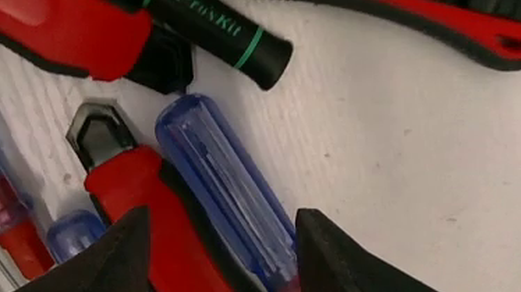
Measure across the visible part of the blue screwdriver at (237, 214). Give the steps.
Actual size ~ 2.4 cm
Endpoints: (215, 229), (273, 192)
Size in pixels = sqrt((273 - 215)**2 + (229 - 192)**2) = 69 px
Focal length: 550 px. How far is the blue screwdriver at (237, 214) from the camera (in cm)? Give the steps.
Depth = focal length * actual size / size in pixels = 550 * 2.4 / 69 = 19.1 cm
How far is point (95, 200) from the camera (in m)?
0.187
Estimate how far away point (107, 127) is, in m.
0.185
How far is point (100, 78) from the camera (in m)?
0.173
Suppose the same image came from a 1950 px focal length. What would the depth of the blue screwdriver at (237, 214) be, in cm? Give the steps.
Depth = focal length * actual size / size in pixels = 1950 * 2.4 / 69 = 67.8 cm
